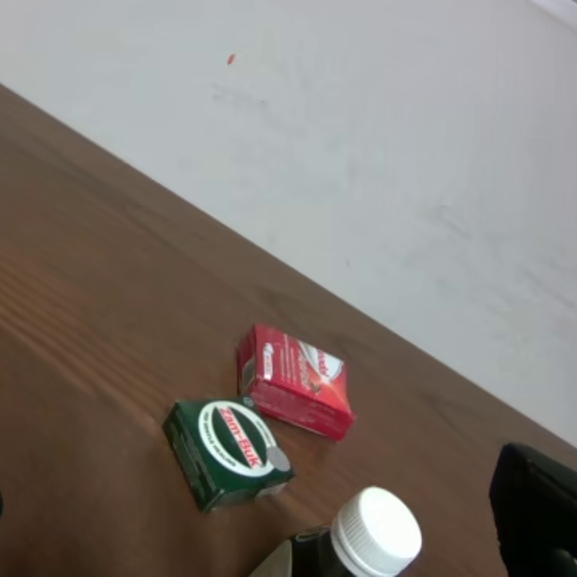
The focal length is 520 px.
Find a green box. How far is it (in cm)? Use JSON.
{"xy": [234, 464], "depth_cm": 30.1}
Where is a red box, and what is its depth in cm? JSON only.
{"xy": [290, 375], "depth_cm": 38.4}
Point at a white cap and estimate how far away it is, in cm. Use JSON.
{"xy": [377, 534], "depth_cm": 19.2}
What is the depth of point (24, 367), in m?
0.32
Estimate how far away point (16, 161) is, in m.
0.52
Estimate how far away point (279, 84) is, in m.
0.56
